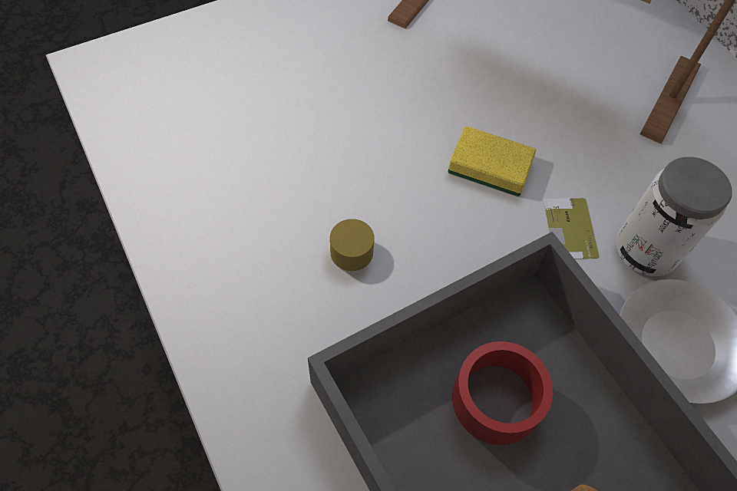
- Can you tell how far the jar @ column 673, row 215 is from the camera (meters)? Tell me briefly.
- 0.720 metres, roughly.
- How far does the card @ column 572, row 225 lie from the point of view of this shot (meters)? Tell me briefly.
- The depth is 0.854 metres.
- Please compare point column 38, row 17 and the cylinder @ column 351, row 245 and say which is nearer to the camera. Tell me briefly.
- The cylinder @ column 351, row 245 is closest.
- Estimate the camera's range to point column 661, row 324. In meters, please. Tell me briefly.
- The camera is 0.788 metres from point column 661, row 324.
- Guess how far point column 558, row 477 is from the lens. In meters, please. Tell me briefly.
- Depth: 0.702 metres.
